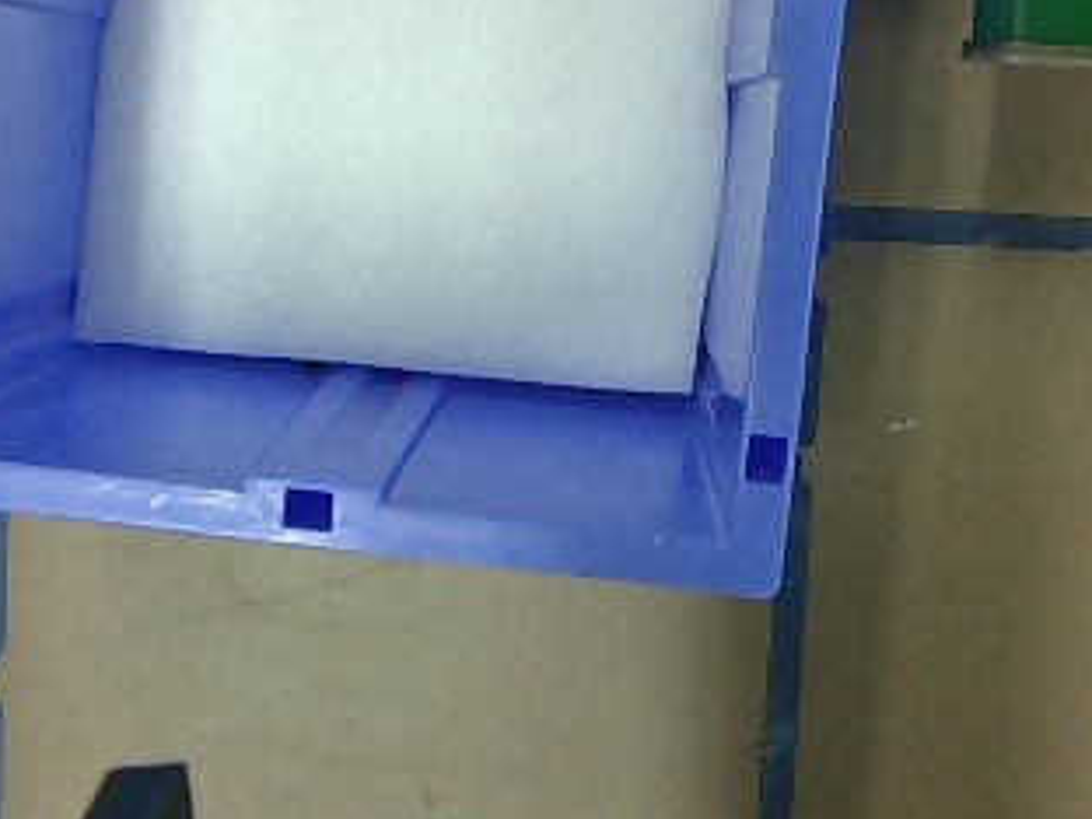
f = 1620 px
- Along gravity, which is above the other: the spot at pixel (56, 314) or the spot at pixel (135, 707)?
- The spot at pixel (56, 314)
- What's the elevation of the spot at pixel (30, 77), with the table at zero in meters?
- 0.078 m
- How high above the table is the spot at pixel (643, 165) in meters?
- 0.032 m
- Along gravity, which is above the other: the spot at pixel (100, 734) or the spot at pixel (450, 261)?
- The spot at pixel (450, 261)
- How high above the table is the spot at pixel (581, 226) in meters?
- 0.033 m
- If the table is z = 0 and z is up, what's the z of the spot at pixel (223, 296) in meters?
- 0.037 m
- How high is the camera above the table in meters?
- 0.466 m
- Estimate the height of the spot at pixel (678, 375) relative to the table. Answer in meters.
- 0.033 m
